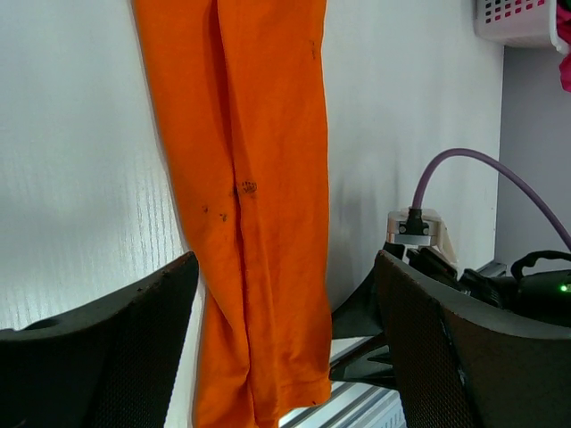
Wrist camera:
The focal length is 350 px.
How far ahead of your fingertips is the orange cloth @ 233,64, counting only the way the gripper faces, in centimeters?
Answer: 14.1 cm.
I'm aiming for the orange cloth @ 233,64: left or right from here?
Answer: Left.
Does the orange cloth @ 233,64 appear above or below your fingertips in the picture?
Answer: Above.
